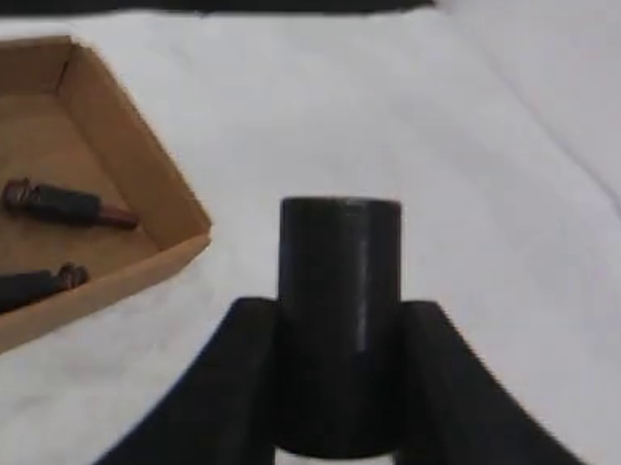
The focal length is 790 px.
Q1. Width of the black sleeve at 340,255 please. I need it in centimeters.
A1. 1.6

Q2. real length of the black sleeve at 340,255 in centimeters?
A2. 3.2

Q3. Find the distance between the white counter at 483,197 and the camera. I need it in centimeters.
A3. 69.7

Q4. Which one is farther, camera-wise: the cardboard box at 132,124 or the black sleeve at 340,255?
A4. cardboard box

